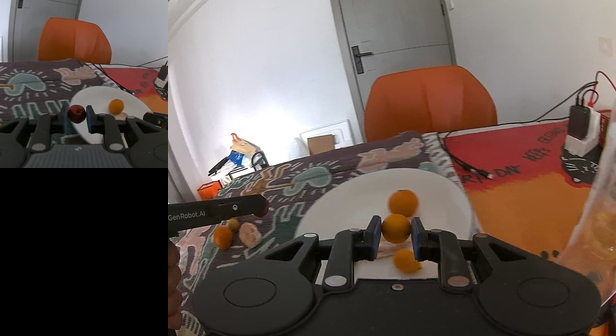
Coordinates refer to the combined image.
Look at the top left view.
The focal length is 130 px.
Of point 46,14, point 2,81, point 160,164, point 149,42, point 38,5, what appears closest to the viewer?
point 160,164

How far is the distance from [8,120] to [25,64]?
0.883ft

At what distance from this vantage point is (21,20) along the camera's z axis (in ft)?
4.314

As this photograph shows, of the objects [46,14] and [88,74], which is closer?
[88,74]

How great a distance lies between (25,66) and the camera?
428mm

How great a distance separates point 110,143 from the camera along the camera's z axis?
6.5cm

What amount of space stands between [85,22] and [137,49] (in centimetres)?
45.2

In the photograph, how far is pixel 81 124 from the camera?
24.3cm

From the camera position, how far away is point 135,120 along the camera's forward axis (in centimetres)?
9.5

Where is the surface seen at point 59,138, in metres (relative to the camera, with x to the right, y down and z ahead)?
(-0.044, 0.102, 0.229)

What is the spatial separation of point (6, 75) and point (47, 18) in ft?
4.521

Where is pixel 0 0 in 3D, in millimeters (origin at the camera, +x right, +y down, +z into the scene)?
(-940, -942, 1048)

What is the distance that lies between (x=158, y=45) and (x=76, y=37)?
56.2 centimetres

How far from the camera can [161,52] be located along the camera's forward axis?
76.6 cm

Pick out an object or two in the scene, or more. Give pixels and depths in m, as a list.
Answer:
- orange chair (74, 42): 0.793 m
- small dark red apple (77, 113): 0.127 m
- white plate (97, 95): 0.337 m

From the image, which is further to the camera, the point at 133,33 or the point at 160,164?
the point at 133,33

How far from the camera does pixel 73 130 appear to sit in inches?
9.94

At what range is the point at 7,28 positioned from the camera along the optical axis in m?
1.279
